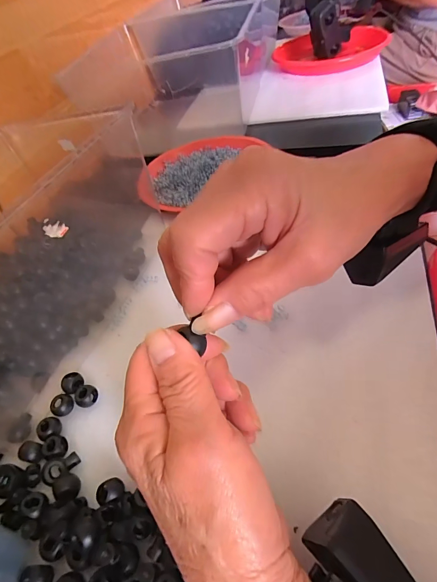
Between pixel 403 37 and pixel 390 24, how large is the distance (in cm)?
11.7

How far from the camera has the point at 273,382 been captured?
27.4cm

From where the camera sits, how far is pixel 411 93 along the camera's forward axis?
1.757 meters

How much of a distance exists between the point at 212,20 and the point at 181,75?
14.8 cm

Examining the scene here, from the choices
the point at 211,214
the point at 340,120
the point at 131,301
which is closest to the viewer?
the point at 211,214

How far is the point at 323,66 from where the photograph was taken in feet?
2.888

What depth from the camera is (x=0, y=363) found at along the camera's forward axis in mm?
354

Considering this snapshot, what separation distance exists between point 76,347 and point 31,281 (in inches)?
4.33

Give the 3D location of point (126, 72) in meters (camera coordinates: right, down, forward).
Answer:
(-0.244, -0.582, 0.888)

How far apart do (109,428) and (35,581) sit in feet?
0.342

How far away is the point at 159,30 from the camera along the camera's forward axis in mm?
846

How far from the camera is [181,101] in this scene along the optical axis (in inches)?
37.93

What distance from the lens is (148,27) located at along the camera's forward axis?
840mm

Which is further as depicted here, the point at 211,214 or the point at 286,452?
the point at 286,452

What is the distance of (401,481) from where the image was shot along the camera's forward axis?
0.728ft

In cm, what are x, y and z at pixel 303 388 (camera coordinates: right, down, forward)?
(6.9, 8.0, 27.3)

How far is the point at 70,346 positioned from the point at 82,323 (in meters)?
0.027

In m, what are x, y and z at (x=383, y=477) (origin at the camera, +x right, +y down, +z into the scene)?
(0.111, 0.125, 0.225)

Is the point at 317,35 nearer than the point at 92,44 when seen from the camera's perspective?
No

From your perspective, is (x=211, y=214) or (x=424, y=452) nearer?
(x=211, y=214)

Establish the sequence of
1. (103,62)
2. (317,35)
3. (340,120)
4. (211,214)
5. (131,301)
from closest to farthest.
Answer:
(211,214) → (131,301) → (340,120) → (103,62) → (317,35)

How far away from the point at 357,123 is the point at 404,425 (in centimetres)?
64.7

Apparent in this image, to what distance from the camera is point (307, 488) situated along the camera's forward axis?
227 millimetres
